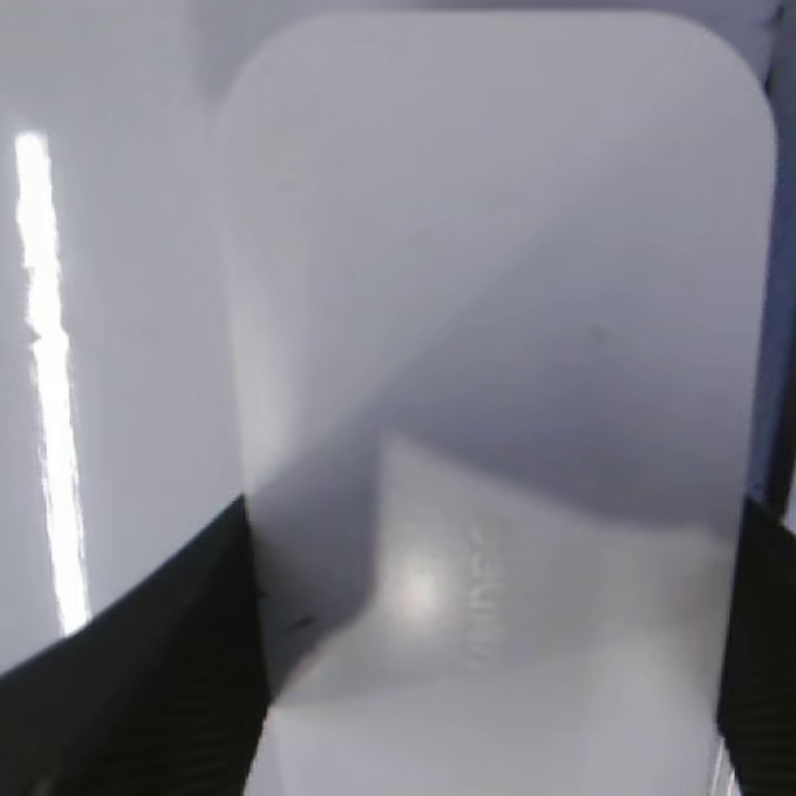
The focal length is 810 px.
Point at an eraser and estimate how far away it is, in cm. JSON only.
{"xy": [493, 334], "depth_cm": 9.7}
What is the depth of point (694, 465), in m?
0.101
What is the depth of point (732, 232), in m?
0.093
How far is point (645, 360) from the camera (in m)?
0.097
